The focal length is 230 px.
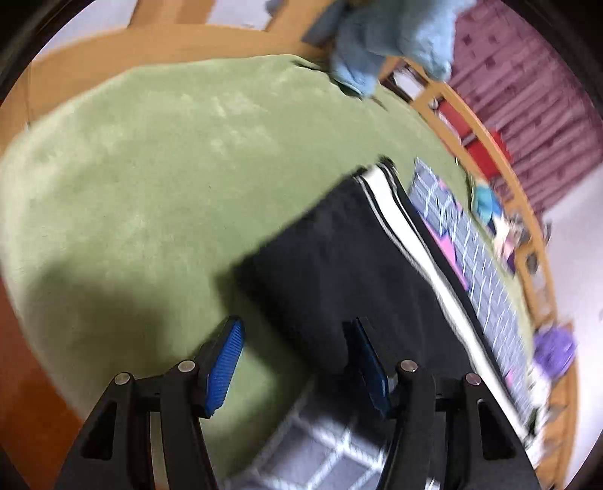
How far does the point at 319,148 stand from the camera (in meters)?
0.232

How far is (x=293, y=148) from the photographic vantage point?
20.5 cm

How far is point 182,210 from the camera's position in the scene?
0.388 ft

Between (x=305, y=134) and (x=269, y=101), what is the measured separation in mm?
64

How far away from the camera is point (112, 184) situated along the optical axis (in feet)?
0.320

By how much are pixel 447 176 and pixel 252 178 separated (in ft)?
2.338

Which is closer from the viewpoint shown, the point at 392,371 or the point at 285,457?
the point at 392,371

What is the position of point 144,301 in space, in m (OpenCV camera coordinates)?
(-0.071, 0.018, 0.090)

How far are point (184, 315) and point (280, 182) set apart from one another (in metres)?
0.121

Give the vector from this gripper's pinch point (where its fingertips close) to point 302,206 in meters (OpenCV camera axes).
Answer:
(0.004, -0.077, 0.044)

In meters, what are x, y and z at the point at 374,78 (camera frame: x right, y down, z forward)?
(0.196, -0.468, 0.431)

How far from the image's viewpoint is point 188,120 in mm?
146

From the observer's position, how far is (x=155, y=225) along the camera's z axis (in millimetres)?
106

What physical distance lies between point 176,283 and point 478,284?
1.582ft

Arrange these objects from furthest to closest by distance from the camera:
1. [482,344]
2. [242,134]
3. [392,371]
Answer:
[482,344] > [242,134] > [392,371]

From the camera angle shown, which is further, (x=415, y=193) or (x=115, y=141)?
(x=415, y=193)

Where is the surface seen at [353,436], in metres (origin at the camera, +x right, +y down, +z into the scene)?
(0.035, 0.109, 0.112)

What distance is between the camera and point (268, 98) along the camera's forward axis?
0.227 metres

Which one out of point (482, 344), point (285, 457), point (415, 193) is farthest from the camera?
point (415, 193)

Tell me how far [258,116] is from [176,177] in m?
0.124

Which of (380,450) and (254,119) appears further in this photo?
(254,119)

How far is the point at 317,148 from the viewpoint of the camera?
0.757 ft

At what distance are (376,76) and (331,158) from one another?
45.1 cm

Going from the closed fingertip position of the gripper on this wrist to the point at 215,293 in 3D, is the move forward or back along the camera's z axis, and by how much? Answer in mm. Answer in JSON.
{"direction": "back", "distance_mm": 19}

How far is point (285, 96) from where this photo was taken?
0.836ft

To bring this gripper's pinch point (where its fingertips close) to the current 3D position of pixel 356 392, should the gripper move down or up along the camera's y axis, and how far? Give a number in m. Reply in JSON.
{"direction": "down", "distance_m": 0.045}

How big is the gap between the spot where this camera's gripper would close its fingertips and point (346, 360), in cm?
3.7
